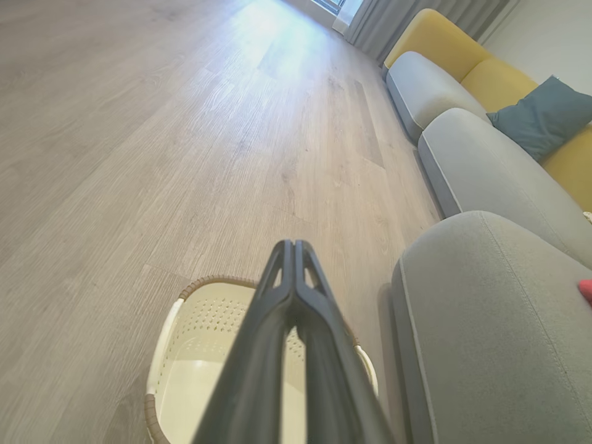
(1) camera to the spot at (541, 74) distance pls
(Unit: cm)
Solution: Approx. 214.2 centimetres.
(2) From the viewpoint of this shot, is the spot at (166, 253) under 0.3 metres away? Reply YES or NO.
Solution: NO.
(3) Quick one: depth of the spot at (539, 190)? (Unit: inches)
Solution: Approx. 41.8 inches.
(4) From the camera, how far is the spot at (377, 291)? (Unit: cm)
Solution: Approx. 83.2 centimetres.
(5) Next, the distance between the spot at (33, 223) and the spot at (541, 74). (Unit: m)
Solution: Approx. 3.030 metres.
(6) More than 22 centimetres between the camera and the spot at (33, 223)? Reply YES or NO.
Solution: YES.
